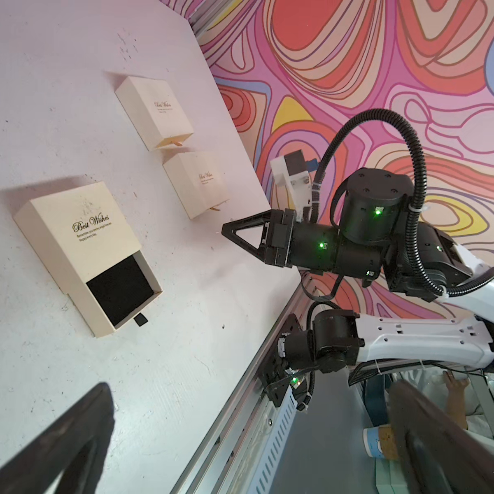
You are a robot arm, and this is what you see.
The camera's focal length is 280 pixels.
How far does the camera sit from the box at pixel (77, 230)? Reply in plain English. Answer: Along the camera's viewing axis, the box at pixel (77, 230) is 25.6 cm out.
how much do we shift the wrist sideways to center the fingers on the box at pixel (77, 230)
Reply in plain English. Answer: In the left-right direction, the box at pixel (77, 230) is displaced from the claw by 15.7 cm left.
